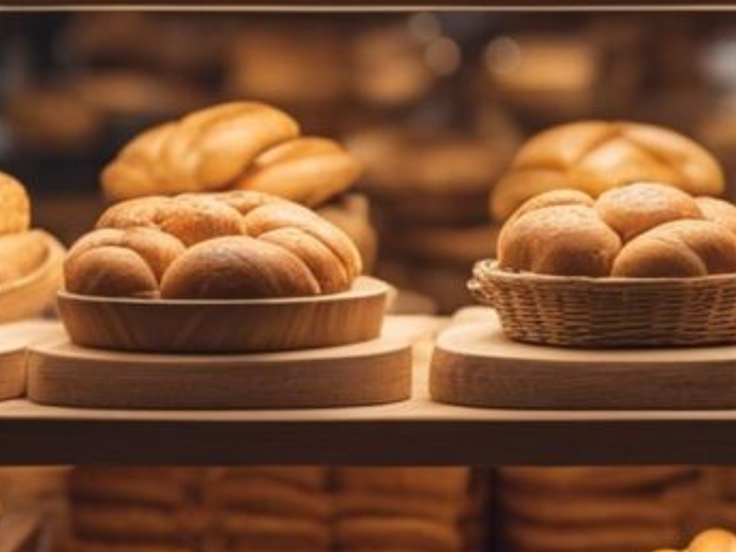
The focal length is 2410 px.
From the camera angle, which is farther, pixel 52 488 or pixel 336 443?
pixel 52 488

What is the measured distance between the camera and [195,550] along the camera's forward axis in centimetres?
346

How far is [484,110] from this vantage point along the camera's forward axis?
5.06 meters

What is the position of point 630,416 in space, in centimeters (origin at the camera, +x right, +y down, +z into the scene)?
(31, 17, 287)

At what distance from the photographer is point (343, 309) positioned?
2991mm

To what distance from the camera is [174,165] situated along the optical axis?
3396 mm

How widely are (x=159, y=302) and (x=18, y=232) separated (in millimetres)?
578

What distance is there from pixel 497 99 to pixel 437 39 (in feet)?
0.59

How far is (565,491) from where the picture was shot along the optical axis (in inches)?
134

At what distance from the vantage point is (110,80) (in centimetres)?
513

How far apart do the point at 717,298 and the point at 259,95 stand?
2.14m

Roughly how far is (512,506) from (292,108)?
5.36 feet

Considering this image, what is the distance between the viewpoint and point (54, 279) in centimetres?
342

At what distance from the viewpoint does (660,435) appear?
2865 millimetres

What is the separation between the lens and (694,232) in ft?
9.54

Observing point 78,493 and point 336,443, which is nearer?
point 336,443

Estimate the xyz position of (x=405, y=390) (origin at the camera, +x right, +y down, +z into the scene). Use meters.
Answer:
(0.05, 0.14, 2.98)

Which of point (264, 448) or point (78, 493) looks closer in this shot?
point (264, 448)

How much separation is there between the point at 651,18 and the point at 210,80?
94cm

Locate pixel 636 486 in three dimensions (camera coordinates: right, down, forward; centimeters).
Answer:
(38, 30, 342)

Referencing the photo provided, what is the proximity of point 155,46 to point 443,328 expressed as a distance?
6.06 feet
